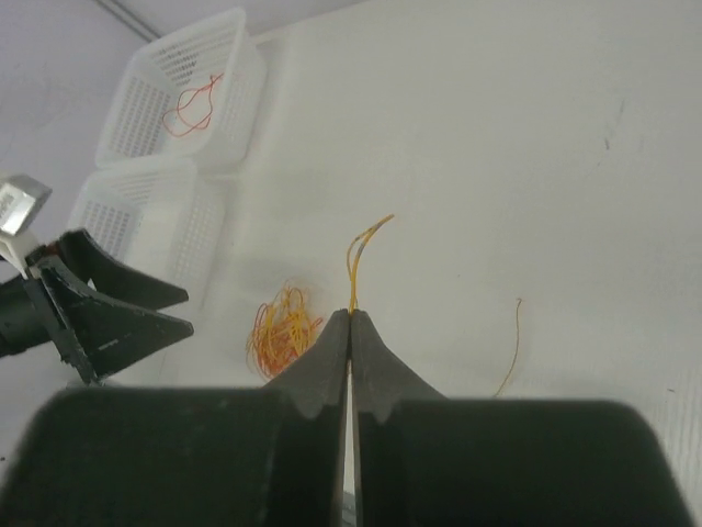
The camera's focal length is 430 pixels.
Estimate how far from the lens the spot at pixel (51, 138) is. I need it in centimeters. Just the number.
78.3

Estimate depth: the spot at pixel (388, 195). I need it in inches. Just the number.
21.9

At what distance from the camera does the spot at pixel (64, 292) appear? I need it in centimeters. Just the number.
31.9

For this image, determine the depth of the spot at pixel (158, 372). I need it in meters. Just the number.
0.702

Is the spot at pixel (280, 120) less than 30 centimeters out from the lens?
No.

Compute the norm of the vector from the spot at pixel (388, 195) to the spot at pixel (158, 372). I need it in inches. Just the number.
18.7

